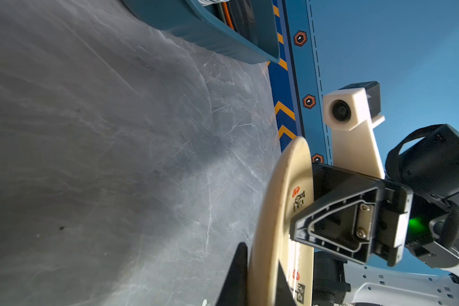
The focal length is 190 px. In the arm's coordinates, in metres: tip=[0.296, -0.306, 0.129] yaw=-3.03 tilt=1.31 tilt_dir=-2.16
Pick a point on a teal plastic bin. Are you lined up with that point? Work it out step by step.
Teal plastic bin: at (161, 0)
Spot straight below the gripper: (102, 246)
Error right in the image ≈ -0.029 m, ignoring height (the point only appears right of the landing spot because of the viewpoint)
Error up in the image ≈ 0.169 m
Image right, in the arm's axes = (cos(yaw), sin(yaw)) = (cos(-3.03), sin(-3.03)) = (-0.994, -0.111)
Image up, in the arm's axes = (-sin(yaw), cos(yaw)) = (0.111, -0.994)
Move = error right × image right + error up × image up = -0.029 × (-0.994, -0.111) + 0.169 × (0.111, -0.994) = (0.048, -0.165) m
Goal = tip + move = (0.296, -0.306) + (0.048, -0.165) = (0.344, -0.471) m
Distance to move = √(0.048² + (-0.165)²) = 0.172 m
Lined up (within 0.02 m)? 0.172 ≥ 0.02, so no
